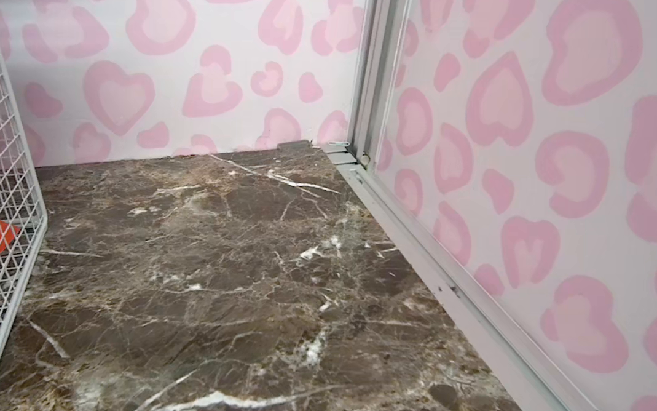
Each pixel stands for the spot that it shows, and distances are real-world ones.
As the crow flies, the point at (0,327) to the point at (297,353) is 18 cm.
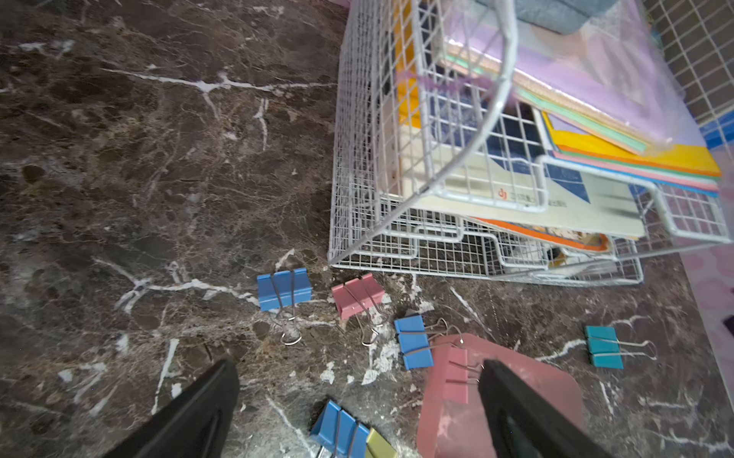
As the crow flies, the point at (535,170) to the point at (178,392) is 31 cm.
